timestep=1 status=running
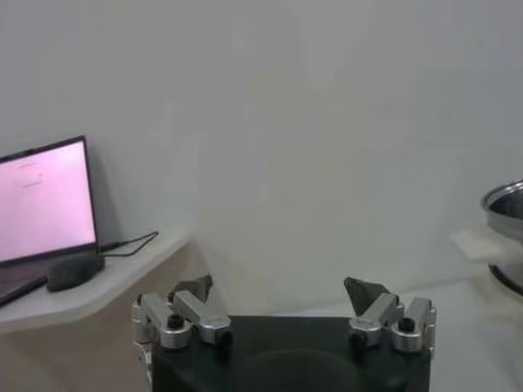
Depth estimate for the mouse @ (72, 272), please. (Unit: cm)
51.9
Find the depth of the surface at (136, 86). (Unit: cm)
73.1
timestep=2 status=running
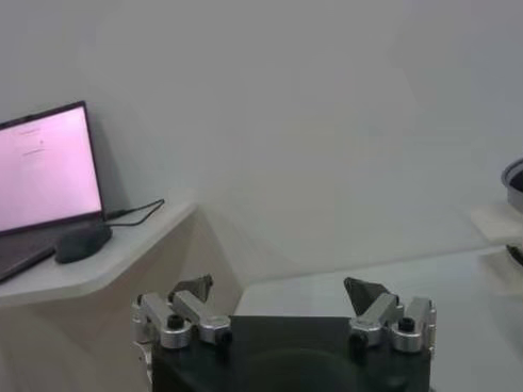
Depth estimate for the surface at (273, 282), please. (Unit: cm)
73.4
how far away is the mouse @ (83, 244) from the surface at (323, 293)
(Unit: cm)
41.3
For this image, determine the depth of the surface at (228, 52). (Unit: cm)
65.7
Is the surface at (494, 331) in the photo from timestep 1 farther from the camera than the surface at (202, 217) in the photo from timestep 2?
No
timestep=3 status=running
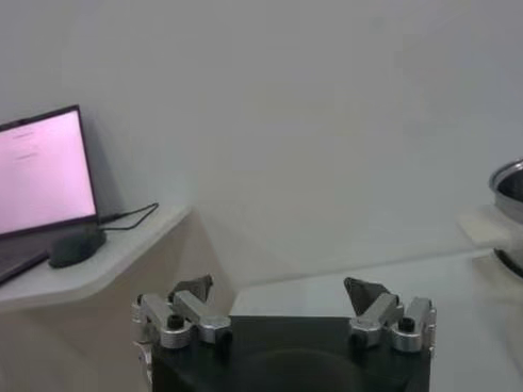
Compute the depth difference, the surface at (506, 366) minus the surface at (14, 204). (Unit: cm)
-35.6
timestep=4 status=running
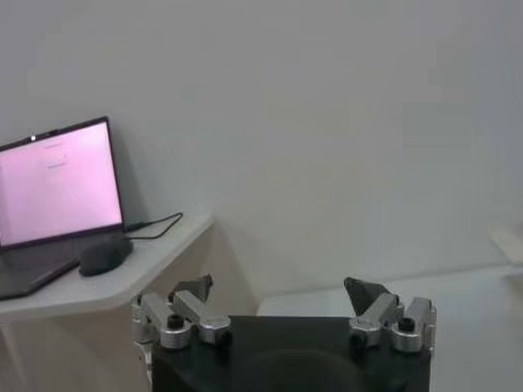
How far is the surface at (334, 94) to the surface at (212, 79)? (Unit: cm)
23.8
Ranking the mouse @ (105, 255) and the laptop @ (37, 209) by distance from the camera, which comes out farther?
laptop
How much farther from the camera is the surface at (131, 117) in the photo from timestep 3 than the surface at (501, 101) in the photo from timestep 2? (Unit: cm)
13.3
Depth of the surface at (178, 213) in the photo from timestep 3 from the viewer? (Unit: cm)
68.3
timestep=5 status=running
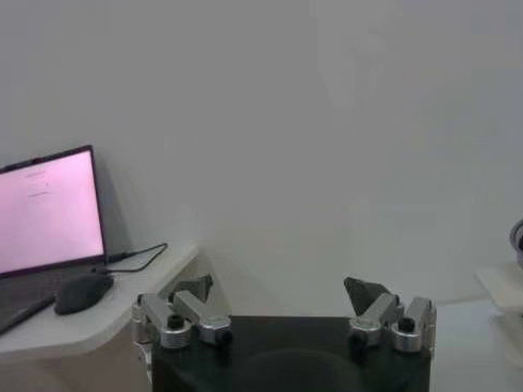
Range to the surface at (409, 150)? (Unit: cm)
62.5
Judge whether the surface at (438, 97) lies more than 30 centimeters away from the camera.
Yes
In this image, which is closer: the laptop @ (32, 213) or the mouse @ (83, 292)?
mouse
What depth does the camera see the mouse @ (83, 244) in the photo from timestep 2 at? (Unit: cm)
51.8
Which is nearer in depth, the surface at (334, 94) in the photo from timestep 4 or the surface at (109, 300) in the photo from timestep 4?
surface at (109, 300) in the photo from timestep 4
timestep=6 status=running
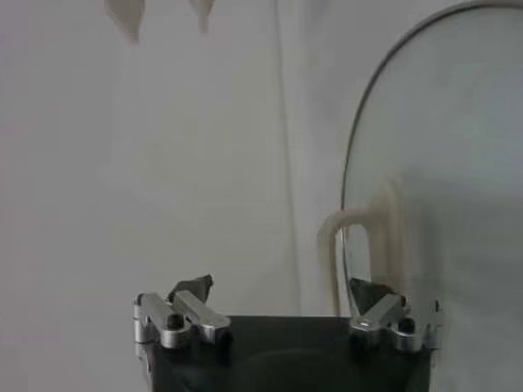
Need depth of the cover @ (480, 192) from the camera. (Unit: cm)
17.1
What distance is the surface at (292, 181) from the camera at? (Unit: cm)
58.9
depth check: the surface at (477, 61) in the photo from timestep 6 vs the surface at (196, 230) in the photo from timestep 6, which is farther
surface at (196, 230) in the photo from timestep 6
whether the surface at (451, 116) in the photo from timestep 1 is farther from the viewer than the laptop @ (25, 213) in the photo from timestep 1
No
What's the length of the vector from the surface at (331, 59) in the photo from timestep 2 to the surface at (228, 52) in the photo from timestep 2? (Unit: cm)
19.2
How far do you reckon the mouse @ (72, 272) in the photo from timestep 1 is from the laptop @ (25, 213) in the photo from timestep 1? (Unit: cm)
34.4
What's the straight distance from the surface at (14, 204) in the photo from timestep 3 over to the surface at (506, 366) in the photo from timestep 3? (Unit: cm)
91.2
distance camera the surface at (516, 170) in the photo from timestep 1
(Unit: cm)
62.4
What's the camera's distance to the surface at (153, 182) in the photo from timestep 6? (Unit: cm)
58.1
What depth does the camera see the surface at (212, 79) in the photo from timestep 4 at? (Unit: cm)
69.1
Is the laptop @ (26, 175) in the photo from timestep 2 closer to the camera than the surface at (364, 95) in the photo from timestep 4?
No
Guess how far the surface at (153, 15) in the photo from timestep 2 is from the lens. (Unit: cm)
66.6
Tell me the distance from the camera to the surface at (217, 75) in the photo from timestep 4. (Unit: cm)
68.6
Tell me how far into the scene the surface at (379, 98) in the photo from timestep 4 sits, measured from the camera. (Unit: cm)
63.1
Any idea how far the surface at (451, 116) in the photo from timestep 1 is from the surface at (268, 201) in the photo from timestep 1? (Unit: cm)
37.8
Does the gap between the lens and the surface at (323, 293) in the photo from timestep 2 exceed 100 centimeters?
No
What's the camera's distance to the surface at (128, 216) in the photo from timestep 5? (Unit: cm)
75.6
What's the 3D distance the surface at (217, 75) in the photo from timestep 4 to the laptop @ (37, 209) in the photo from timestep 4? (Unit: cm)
50.3
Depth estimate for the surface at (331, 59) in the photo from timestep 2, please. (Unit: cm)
62.6
